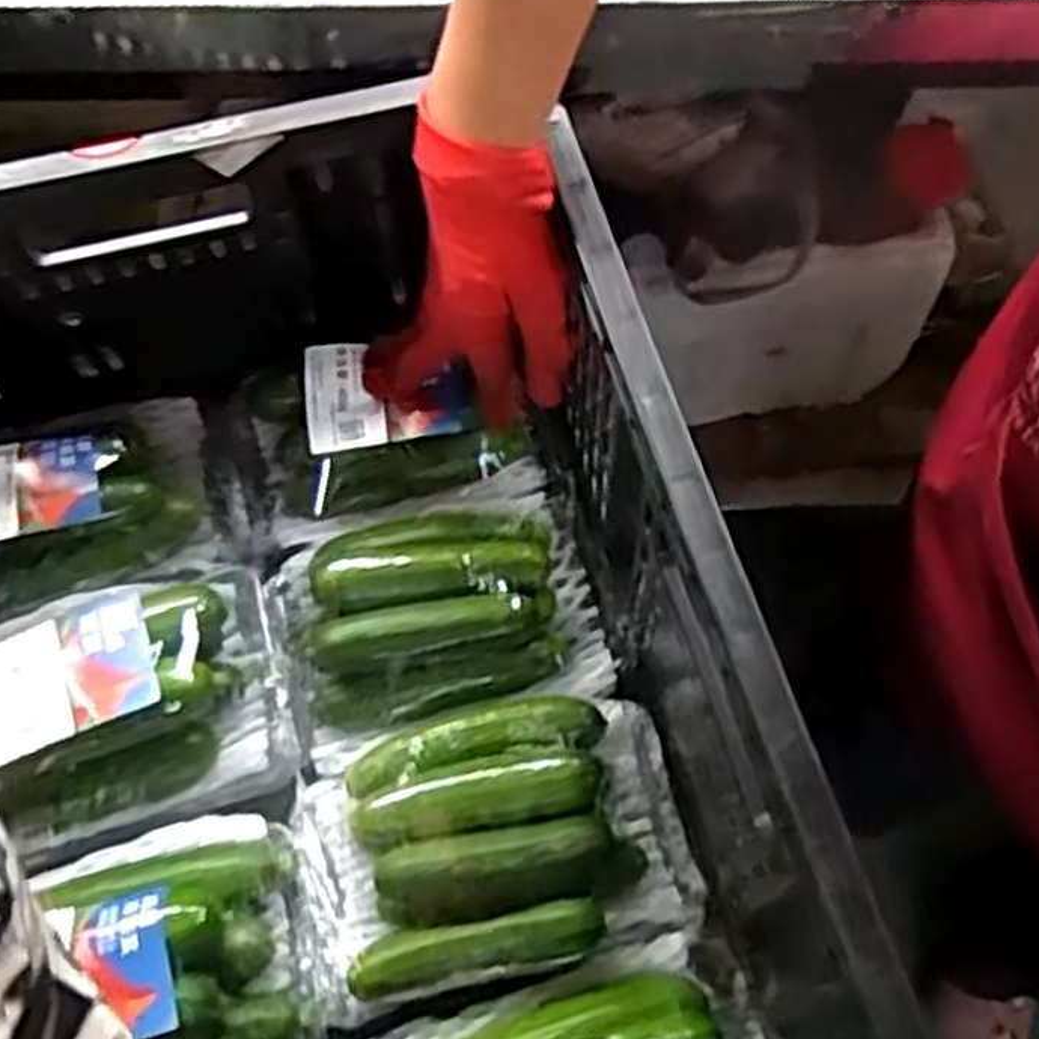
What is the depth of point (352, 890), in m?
0.484
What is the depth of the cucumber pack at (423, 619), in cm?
55.9
